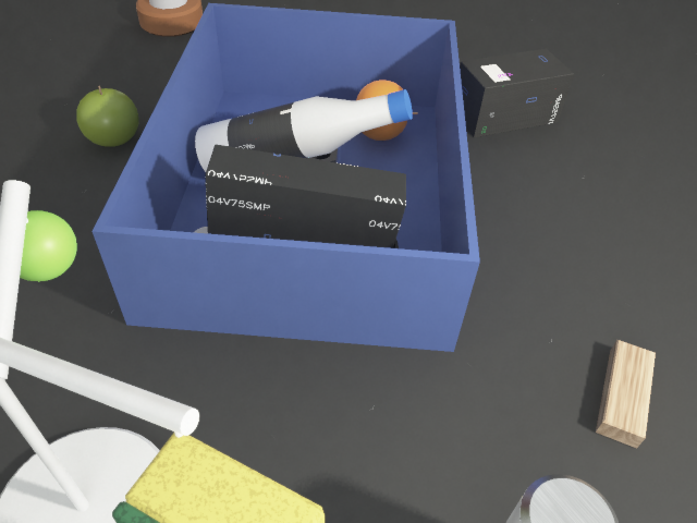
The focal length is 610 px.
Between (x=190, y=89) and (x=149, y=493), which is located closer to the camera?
(x=149, y=493)

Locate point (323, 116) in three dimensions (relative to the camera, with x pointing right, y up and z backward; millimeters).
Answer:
(-25, 147, -618)

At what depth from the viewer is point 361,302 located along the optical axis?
0.51m

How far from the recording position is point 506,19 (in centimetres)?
101.5

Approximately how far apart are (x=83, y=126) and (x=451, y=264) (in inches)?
18.65

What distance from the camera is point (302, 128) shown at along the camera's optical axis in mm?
622

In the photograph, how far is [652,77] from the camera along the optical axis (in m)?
0.90

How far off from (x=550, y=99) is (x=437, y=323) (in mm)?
404

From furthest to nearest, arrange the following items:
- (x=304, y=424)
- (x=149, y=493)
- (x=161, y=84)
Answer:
(x=161, y=84) → (x=304, y=424) → (x=149, y=493)

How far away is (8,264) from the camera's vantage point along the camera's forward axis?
1.070 feet

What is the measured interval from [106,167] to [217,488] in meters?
0.57

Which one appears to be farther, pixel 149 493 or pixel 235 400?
pixel 235 400

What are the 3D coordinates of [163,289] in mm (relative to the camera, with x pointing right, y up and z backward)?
(-157, -24, -520)

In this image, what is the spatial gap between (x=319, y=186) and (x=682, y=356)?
0.37 m

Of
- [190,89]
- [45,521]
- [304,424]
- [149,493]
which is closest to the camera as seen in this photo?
[149,493]

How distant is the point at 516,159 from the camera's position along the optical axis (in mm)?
756

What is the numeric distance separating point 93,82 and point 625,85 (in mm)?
750

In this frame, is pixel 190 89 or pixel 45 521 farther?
pixel 190 89

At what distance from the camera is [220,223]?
0.55 m

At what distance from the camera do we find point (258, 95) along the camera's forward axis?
2.704ft

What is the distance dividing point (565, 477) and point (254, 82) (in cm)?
64.2

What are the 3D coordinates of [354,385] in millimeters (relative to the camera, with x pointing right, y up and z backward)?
(5, -107, -529)

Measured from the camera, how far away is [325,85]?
81.0 centimetres
